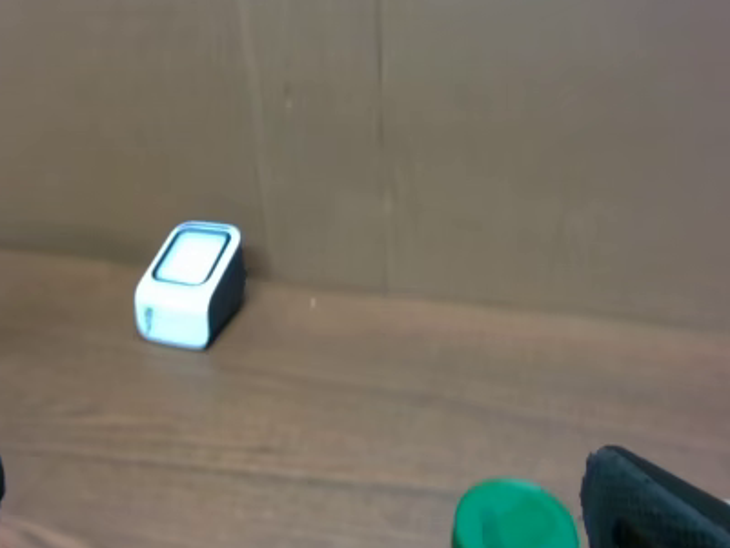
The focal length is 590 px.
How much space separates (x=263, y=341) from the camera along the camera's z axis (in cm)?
62.1

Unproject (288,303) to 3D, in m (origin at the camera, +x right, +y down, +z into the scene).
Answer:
(-0.090, 0.034, 0.683)

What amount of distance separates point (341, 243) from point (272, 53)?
22.0 cm

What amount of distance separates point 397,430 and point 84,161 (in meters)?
0.53

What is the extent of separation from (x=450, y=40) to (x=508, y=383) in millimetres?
315

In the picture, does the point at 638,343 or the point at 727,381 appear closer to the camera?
the point at 727,381

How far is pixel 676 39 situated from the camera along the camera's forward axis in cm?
49.8

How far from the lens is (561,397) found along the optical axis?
21.20 inches

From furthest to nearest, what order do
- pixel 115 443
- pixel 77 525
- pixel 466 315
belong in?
pixel 466 315 > pixel 115 443 > pixel 77 525

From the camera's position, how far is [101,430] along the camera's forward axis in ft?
1.67

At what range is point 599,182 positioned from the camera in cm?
57.2

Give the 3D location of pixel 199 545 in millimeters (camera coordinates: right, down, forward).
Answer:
(-118, 193, 414)

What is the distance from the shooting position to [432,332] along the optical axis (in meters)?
0.63

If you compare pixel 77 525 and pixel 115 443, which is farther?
pixel 115 443

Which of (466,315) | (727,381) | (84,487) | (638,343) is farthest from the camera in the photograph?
(466,315)

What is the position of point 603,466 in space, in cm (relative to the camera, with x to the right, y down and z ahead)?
(3.6, 3.0, 9.5)

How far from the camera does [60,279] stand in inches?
29.53

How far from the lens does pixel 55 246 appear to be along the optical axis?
82.8cm

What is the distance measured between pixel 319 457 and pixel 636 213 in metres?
0.37

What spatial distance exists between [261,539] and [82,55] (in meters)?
0.56

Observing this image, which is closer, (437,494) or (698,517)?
(698,517)

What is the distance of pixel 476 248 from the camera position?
64.0 cm

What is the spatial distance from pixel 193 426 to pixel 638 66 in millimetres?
490
